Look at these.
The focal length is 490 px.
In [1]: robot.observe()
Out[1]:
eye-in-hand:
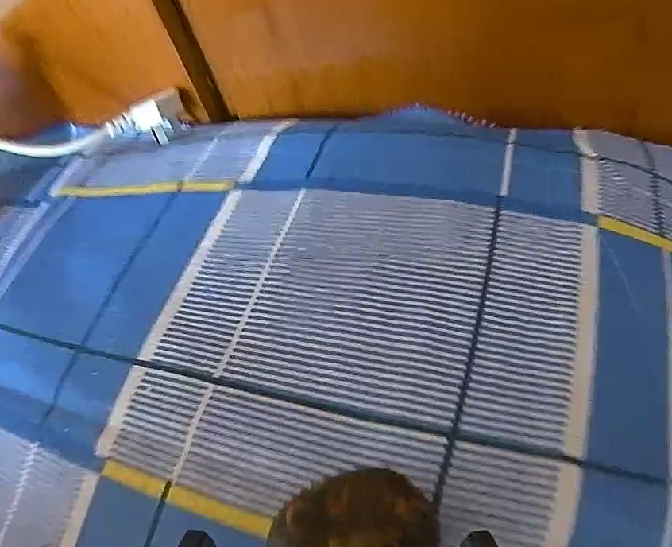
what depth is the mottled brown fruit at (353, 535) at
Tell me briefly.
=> I'd say 10.6 centimeters.
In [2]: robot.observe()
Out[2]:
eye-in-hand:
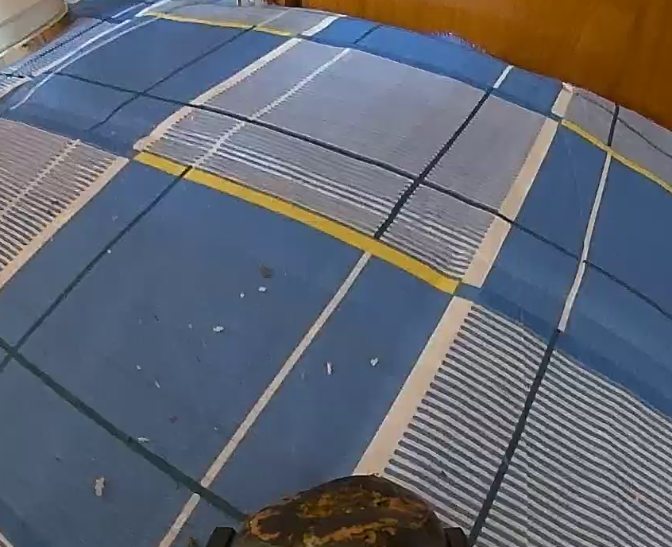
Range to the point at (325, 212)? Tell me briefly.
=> Roughly 20.3 centimeters.
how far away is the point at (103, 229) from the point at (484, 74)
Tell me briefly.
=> Looks like 23.9 centimeters.
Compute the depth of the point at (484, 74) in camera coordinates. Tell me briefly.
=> Depth: 28.8 centimeters.
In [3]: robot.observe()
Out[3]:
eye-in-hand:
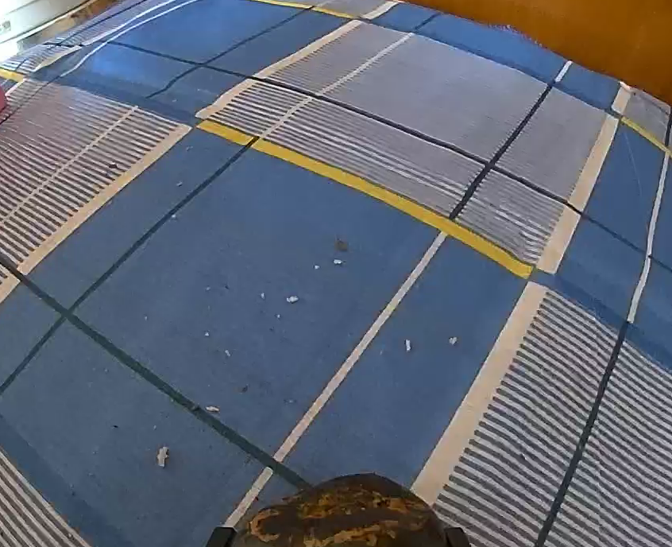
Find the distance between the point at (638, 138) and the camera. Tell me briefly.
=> Roughly 24.0 centimeters.
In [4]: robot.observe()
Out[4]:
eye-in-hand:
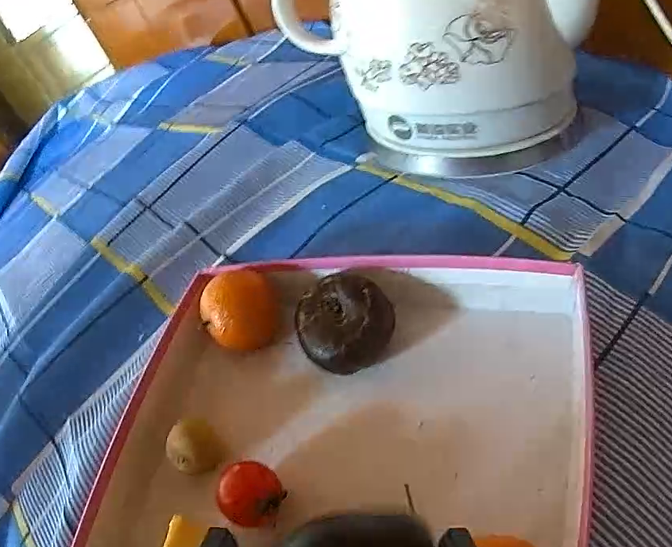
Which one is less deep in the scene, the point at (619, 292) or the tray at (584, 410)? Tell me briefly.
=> It looks like the tray at (584, 410) is nearer.
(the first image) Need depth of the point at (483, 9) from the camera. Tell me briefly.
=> Approximately 22.6 centimeters.
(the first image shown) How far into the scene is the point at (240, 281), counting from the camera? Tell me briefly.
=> About 21.4 centimeters from the camera.
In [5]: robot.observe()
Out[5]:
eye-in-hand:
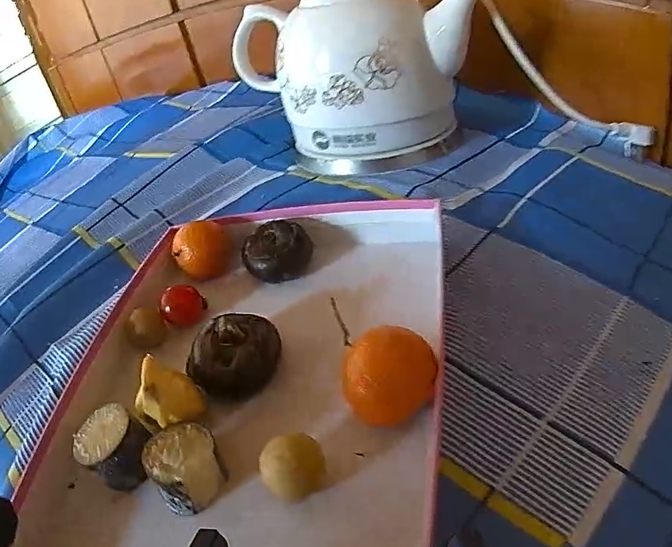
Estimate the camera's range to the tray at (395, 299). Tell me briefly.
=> Looks like 26.9 centimeters.
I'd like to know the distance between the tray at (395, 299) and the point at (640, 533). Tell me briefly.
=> Best guess: 17.3 centimeters.
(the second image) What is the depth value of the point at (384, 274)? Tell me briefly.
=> I'd estimate 18.3 centimeters.
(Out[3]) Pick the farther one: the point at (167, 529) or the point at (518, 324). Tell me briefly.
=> Farther: the point at (518, 324)
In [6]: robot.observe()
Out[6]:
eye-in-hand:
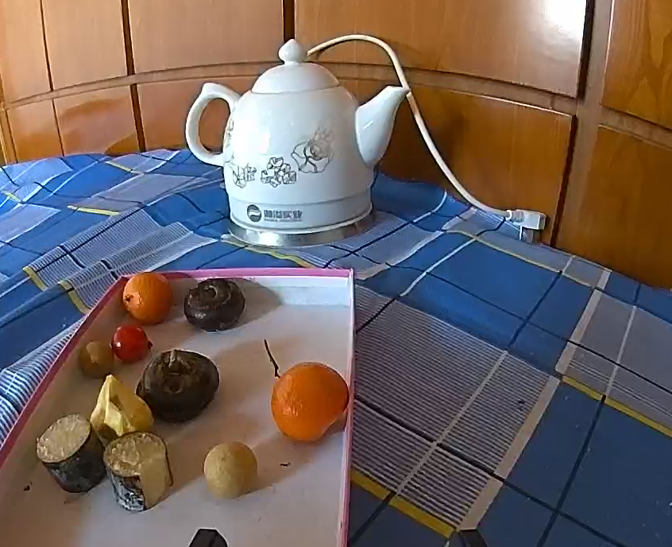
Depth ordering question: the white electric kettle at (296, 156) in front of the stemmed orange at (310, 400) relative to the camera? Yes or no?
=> No.
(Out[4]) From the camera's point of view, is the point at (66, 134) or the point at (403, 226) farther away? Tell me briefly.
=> I think the point at (66, 134).
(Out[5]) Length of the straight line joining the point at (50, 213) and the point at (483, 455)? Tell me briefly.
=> I get 59.0 centimeters.
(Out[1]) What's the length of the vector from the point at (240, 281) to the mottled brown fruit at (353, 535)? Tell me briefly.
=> Estimated: 13.2 centimeters.
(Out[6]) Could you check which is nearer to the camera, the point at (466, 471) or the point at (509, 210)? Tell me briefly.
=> Closer: the point at (466, 471)
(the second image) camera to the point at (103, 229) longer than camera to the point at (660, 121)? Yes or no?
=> No.
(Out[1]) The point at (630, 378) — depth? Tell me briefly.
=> Approximately 15.0 centimeters.
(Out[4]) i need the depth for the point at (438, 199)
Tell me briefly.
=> I'd estimate 28.0 centimeters.
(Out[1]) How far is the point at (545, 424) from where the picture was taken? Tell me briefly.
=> Approximately 14.6 centimeters.
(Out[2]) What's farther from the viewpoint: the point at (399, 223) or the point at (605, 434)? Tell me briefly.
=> The point at (399, 223) is further away.
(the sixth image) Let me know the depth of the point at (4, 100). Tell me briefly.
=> The depth is 120.6 centimeters.
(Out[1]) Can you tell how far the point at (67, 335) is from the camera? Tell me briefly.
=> The depth is 21.8 centimeters.
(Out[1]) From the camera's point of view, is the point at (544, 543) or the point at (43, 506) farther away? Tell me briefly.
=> I'd go with the point at (43, 506).
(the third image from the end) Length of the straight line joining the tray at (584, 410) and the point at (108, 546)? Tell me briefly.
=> roughly 20.0 centimeters
